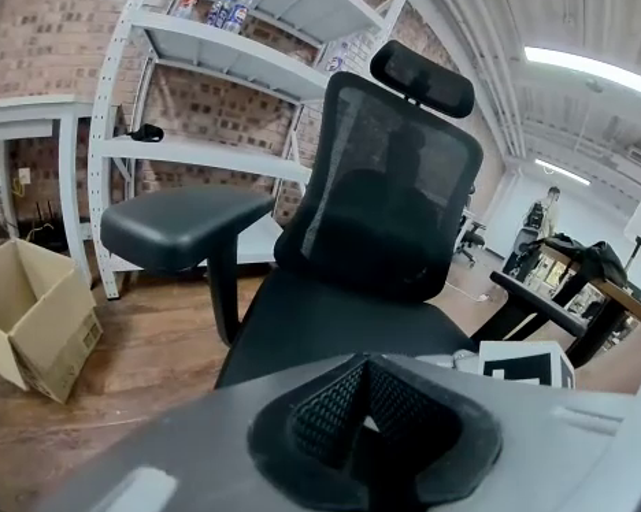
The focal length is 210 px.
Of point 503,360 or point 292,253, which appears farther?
point 292,253

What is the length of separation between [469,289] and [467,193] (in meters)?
1.95

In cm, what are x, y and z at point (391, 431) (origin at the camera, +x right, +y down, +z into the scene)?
(3.0, 8.6, 7.8)

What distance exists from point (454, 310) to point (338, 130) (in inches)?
63.64

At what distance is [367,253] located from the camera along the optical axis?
1.673 feet

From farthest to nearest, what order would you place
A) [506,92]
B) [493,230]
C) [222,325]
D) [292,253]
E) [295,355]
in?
[493,230] > [506,92] > [292,253] > [222,325] > [295,355]

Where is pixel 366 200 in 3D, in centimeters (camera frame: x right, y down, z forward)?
(11.0, -13.7, 48.9)

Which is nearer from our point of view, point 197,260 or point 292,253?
point 197,260

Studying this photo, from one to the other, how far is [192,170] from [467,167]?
146.5cm

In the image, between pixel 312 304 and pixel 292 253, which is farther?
pixel 292 253

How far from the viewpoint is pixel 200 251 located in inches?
4.69

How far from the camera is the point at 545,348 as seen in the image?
7.6 cm

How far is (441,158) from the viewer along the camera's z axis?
0.50 meters

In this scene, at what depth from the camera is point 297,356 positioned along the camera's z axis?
0.861 feet

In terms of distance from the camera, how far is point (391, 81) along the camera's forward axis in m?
0.51

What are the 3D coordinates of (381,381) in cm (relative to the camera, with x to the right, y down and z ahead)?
(2.7, 6.1, 8.7)

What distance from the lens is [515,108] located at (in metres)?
1.86

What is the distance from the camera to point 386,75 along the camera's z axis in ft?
1.63

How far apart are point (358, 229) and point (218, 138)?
120.4cm

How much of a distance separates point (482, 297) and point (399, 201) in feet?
6.93

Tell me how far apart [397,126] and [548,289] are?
4.92 m

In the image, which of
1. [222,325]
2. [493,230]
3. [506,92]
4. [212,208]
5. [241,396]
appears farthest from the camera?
[493,230]

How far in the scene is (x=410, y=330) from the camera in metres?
0.39
